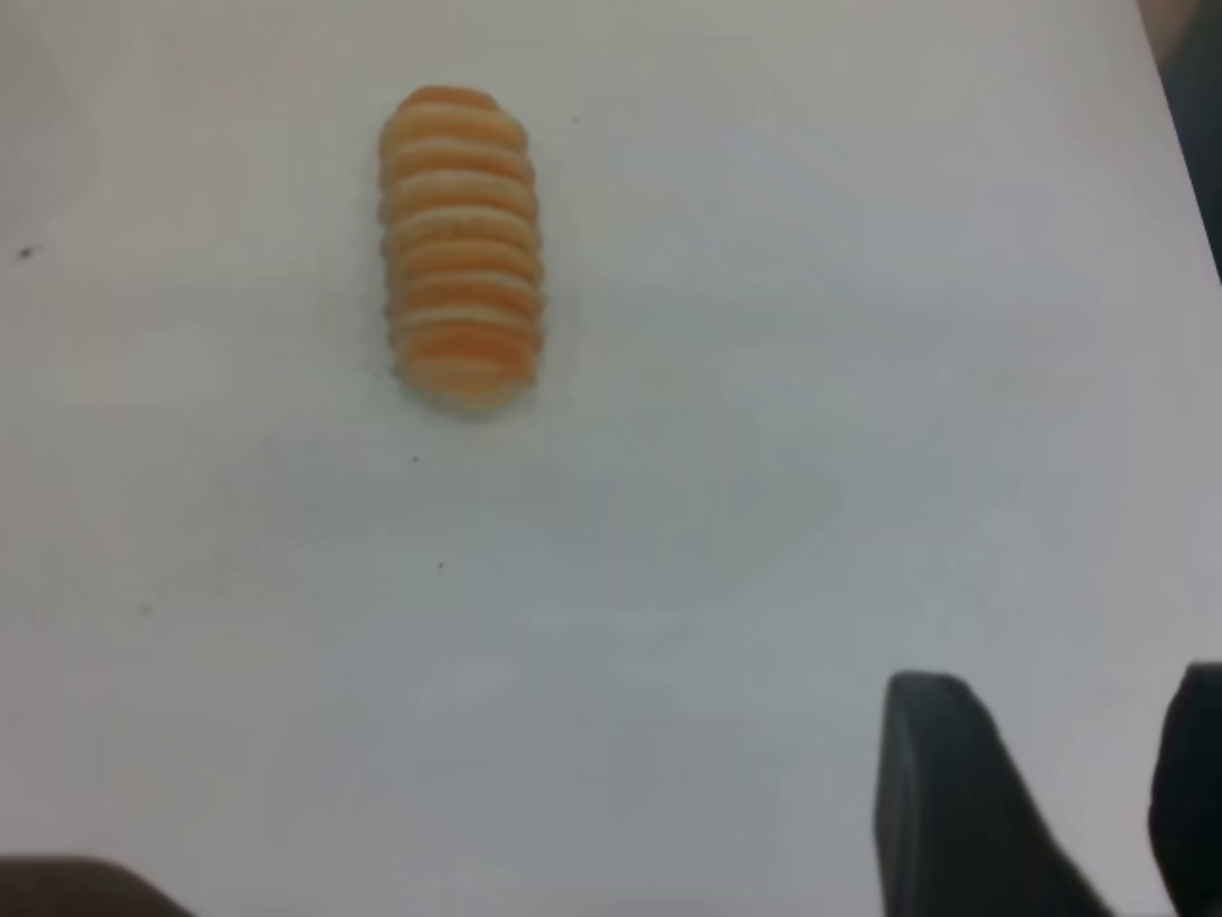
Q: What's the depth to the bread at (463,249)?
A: Close to 45 centimeters.
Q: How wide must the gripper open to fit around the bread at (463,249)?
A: It's about 6 centimeters across.
